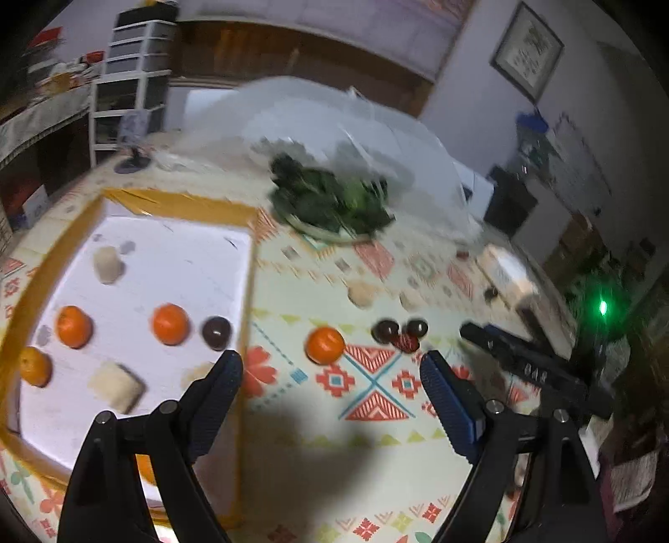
**Question:** Which is nearer to us in this shot, the point at (180,275) or the point at (354,250)?
**Answer:** The point at (180,275).

**Question:** the depth at the patterned tablecloth at (376,443)?
**Answer:** About 7.5 in.

**Question:** Tell me the distance from the camera to the point at (414,313).
**Answer:** About 12.9 in.

**Question:** Is the point at (390,145) at a shallower depth than the point at (197,130)?
**Answer:** No.

**Question:** Judge whether the point at (417,206) lies more than 10 in away from the camera.
**Answer:** Yes.

